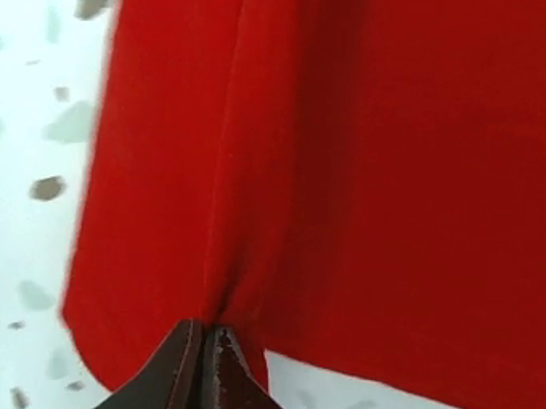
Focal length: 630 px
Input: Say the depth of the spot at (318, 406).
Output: 216 mm
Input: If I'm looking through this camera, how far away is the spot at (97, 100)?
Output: 208 mm
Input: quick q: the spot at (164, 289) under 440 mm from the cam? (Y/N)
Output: Y
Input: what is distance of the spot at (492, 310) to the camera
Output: 191 mm
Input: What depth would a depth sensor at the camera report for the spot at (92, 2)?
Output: 200 mm
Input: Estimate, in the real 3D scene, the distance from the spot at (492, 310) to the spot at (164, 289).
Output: 105 mm
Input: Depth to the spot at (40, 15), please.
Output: 206 mm
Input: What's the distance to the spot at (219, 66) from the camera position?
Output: 192 mm
